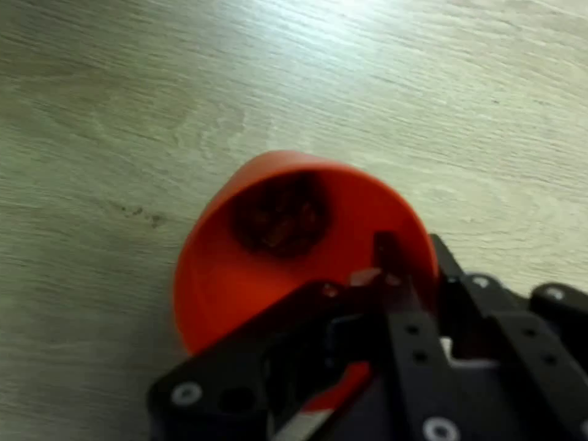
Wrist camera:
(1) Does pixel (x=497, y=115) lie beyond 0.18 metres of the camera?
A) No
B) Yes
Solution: B
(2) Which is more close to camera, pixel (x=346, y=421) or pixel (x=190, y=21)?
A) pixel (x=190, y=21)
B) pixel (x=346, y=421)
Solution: B
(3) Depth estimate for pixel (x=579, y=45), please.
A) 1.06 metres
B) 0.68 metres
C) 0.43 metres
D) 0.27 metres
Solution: D
